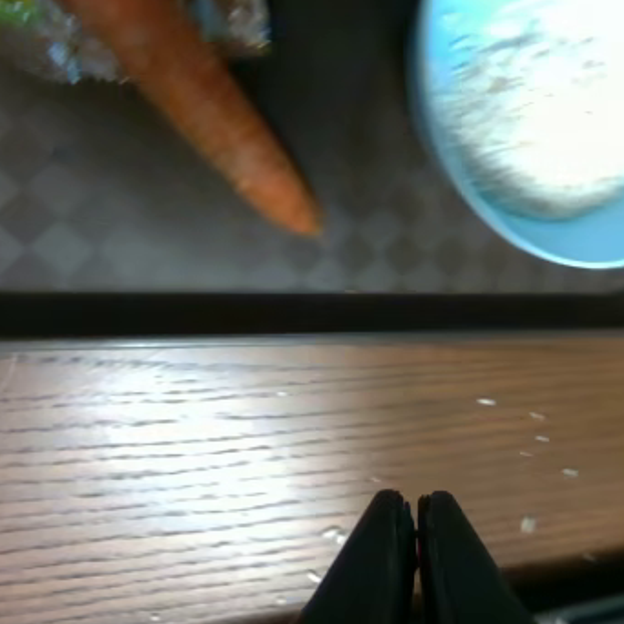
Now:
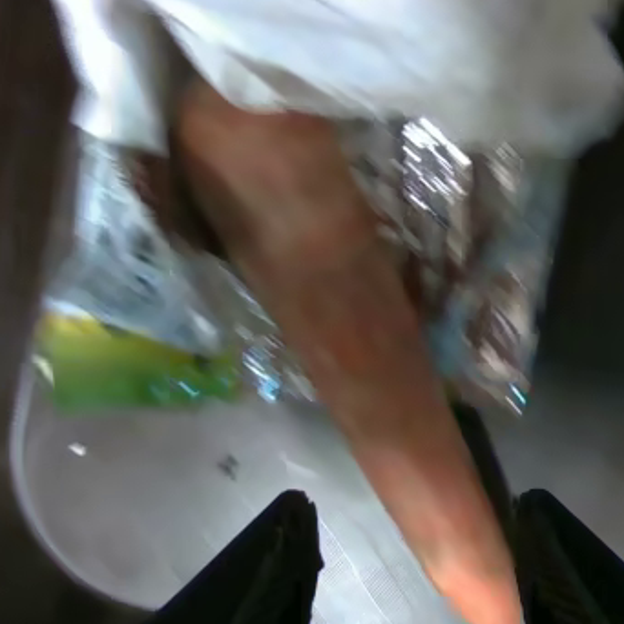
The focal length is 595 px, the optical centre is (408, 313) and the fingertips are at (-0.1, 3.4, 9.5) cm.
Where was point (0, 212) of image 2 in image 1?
out of view
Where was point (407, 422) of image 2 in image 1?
[181, 50]
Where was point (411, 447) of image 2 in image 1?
[189, 69]
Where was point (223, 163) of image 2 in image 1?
out of view
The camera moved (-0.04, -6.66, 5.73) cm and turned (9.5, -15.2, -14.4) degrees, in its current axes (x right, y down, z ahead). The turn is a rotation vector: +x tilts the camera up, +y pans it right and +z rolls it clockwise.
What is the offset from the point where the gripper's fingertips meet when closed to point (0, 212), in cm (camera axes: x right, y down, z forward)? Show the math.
In image 1: out of view, so can't triangulate
Depth ≈ 11.8 cm
Right of the camera = (x − centre x) × depth ÷ focal length = (0 − 408) × 11.8 ÷ 595 = -8.1 cm
Down from the camera = (y − centre y) × depth ÷ focal length = (212 − 313) × 11.8 ÷ 595 = -2.0 cm
Offset = (right, down, depth) − fingertips = (-8.1, -2.0, 11.8) − (-0.1, 3.4, 9.5) = (-8.0, -5.4, 2.3) cm
Would closing now pinch that exact spot? no
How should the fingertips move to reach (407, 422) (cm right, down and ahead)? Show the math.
In image 1: (181, 50)
Lens distortion: small
Without the rotation = (181, 50) rotated by (-9.5, 15.2, 14.4) degrees = (407, 146)
Shift in y = 146 − 422 = -276 px
Pixels from centre = 146 − 313 = -167 px
Depth = (focal length × move down − pixels from centre × move ahead) ÷ shift = (595 × (-6.66) − (-167) × 5.73) ÷ (-276) = (-3962.7 − (-956.91)) ÷ (-276) = -3005.79 ÷ (-276) = 10.9 cm
Right of the camera = (x − centre x) × depth ÷ focal length = (407 − 408) × 10.9 ÷ 595 = 0.0 cm
Down from the camera = (y − centre y) × depth ÷ focal length = (422 − 313) × 10.9 ÷ 595 = 2.0 cm
Offset = (right, down, depth) − fingertips = (0.0, 2.0, 10.9) − (-0.1, 3.4, 9.5) = (0.1, -1.4, 1.4) cm
Would closing now pinch that exact spot? no
